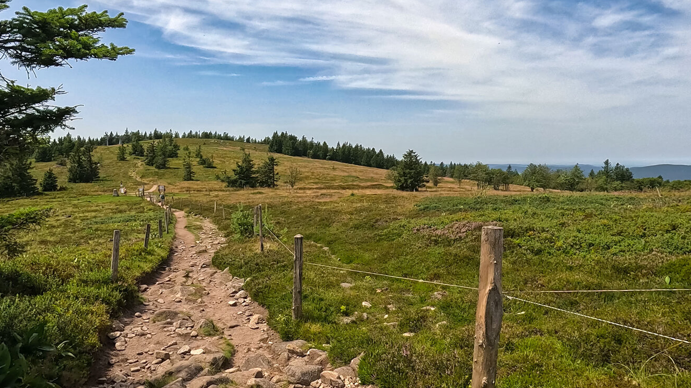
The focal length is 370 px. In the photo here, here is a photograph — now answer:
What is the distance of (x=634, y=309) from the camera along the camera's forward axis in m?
8.75

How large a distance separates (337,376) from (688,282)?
32.6ft

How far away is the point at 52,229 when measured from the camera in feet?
101

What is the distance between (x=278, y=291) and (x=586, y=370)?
8.42 meters

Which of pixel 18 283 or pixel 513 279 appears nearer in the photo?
pixel 18 283

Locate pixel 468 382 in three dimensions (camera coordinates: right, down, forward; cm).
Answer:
(205, 316, 617)

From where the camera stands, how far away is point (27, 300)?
8582 mm

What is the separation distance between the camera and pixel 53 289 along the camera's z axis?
394 inches

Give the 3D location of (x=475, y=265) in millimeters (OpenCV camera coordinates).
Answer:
(5014, 2781, 14302)

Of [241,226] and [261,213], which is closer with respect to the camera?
[261,213]

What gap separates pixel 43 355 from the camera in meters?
6.62

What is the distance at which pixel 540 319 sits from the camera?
29.4 feet

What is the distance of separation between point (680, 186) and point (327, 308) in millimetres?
73197

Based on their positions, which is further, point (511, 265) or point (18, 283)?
point (511, 265)

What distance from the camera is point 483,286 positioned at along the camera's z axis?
5001 mm

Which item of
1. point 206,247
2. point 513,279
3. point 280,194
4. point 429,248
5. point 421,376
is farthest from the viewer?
point 280,194

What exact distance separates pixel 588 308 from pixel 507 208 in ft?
62.0

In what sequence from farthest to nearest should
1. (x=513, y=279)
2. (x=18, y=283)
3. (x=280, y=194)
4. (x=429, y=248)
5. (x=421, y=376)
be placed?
(x=280, y=194), (x=429, y=248), (x=513, y=279), (x=18, y=283), (x=421, y=376)

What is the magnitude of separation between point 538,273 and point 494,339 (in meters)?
8.94

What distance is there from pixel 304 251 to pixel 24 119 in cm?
1394

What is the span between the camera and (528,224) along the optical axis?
18.4m

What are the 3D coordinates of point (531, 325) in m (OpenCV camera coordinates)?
(4.32, 3.07, 8.66)

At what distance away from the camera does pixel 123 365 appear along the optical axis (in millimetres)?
7930
